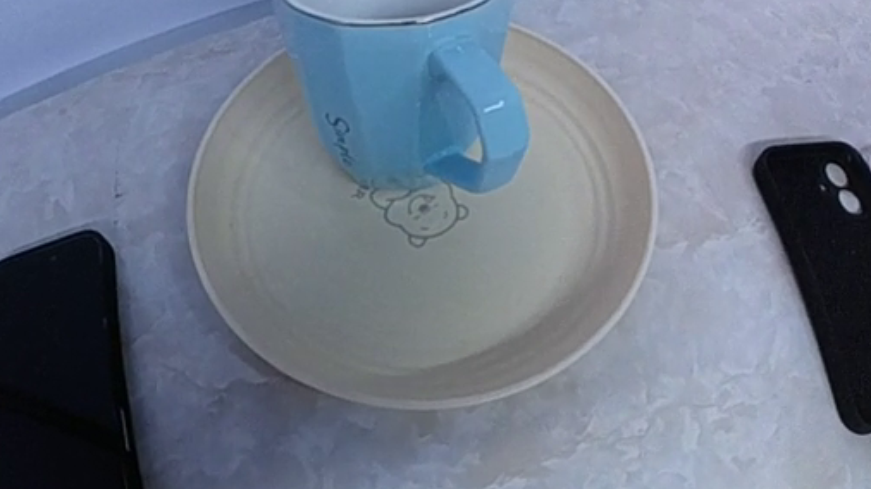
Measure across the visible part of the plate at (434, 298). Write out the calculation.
Real span ≈ 19.1 cm
Edges: (192, 249), (654, 198)
Span in pixels = √((654 − 192)² + (249 − 198)²) = 465 px
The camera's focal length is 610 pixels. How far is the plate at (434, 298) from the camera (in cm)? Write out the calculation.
Distance = focal length × real span / span in pixels = 610 × 19.1 / 465 = 25.1 cm
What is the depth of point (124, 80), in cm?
31.2
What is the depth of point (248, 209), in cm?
26.4
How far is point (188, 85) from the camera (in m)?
0.308
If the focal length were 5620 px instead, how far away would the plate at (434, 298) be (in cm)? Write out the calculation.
Distance = focal length × real span / span in pixels = 5620 × 19.1 / 465 = 230.8 cm
